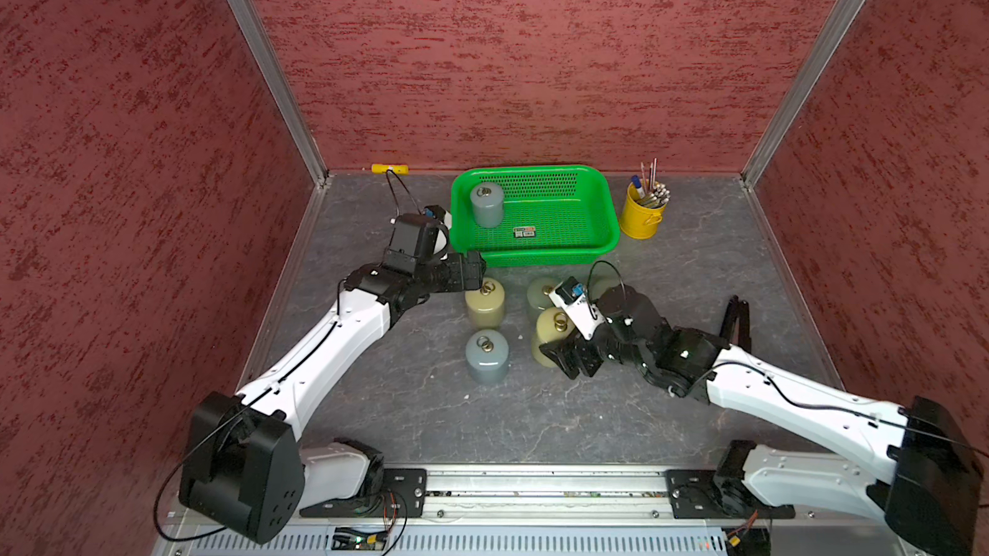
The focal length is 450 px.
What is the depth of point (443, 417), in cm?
84.0
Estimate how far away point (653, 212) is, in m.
1.019
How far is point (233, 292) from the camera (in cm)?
89.5
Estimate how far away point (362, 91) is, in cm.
107.3
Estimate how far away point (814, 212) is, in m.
1.017
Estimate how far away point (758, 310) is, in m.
0.983
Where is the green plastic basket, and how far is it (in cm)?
(555, 215), 114.4 cm
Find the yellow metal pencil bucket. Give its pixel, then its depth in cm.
(640, 221), 104.8 cm
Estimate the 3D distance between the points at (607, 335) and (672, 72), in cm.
65.6
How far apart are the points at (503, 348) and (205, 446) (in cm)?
49.8
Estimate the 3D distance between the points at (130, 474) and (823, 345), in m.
1.282
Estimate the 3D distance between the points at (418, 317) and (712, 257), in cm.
69.9
